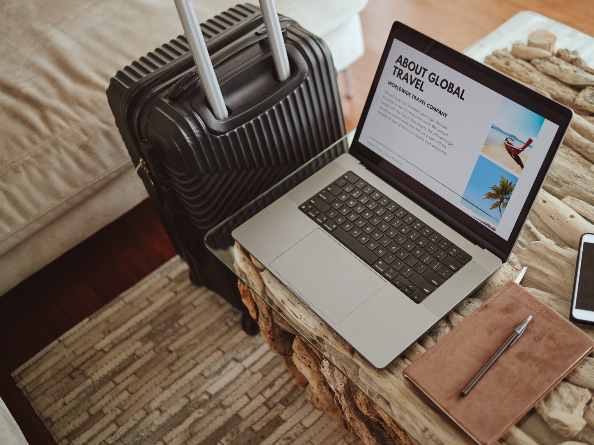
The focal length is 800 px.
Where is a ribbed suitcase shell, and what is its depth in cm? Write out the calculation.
Position in the image: (230, 145)
Edge pixels: (165, 228), (293, 21)
Size in pixels = √((293 - 165)² + (228 - 21)²) = 243 px
Physical size ≈ 38.0 cm
Distance from the camera = focal length × physical size / size in pixels = 800 × 38.0 / 243 = 125.1 cm
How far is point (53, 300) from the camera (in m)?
1.679
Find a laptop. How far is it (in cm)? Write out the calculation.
Position in the image: (412, 198)
Edge pixels: (319, 315), (510, 78)
Size in pixels = √((510 - 319)² + (315 - 78)²) = 304 px
Physical size ≈ 42.6 cm
Distance from the camera = focal length × physical size / size in pixels = 800 × 42.6 / 304 = 112.1 cm
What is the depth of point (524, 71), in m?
1.395
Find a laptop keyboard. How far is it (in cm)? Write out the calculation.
Position in the image: (386, 235)
Edge pixels: (319, 192), (449, 279)
Size in pixels = √((449 - 319)² + (279 - 192)²) = 156 px
Physical size ≈ 22.2 cm
Distance from the camera = focal length × physical size / size in pixels = 800 × 22.2 / 156 = 113.8 cm
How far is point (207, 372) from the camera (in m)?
1.510
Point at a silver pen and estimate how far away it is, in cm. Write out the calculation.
Position in the image: (498, 354)
Edge pixels: (461, 396), (532, 315)
Size in pixels = √((532 - 461)² + (396 - 315)²) = 108 px
Physical size ≈ 13.5 cm
Distance from the camera = focal length × physical size / size in pixels = 800 × 13.5 / 108 = 100.0 cm
